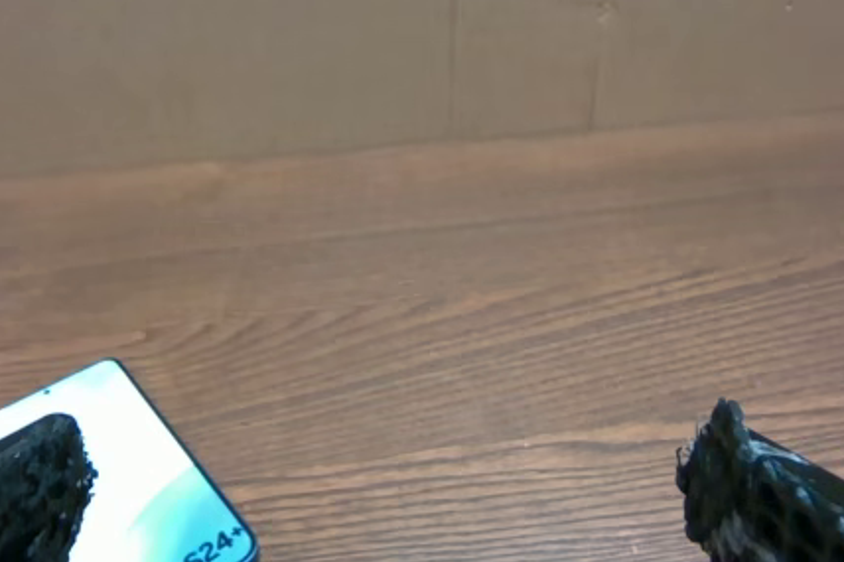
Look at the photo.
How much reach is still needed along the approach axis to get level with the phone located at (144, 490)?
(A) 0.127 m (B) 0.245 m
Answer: (A)
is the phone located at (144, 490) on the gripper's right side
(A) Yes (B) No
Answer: (B)
